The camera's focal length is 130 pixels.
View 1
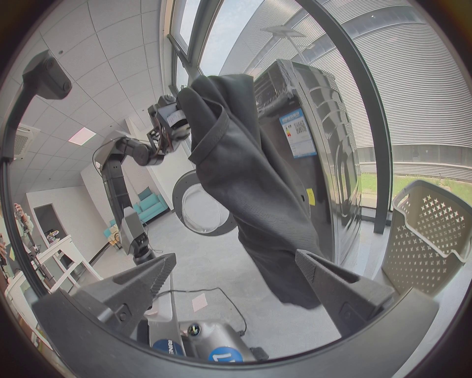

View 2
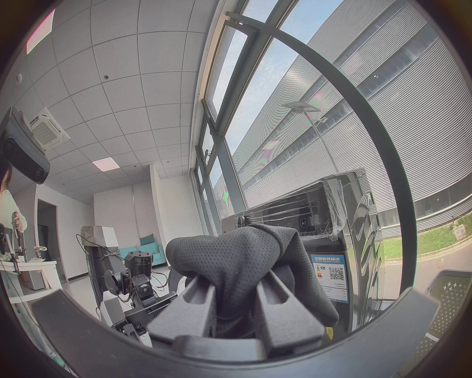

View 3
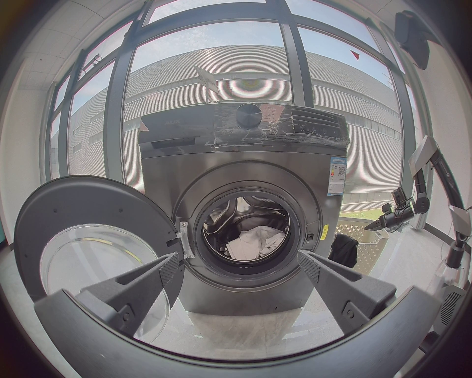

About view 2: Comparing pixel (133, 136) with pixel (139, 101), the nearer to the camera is pixel (139, 101).
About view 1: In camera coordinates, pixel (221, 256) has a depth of 3.2 feet.
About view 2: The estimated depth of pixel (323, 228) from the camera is 0.6 feet.
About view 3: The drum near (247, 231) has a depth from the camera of 2.0 feet.
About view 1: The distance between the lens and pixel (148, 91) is 7.6 feet.
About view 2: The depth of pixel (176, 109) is 7.0 feet.
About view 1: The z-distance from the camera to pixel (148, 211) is 12.1 feet.
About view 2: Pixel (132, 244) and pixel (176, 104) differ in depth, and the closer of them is pixel (176, 104).
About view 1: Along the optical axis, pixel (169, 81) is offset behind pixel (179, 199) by 5.1 feet.
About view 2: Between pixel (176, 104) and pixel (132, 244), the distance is 15.0 feet.
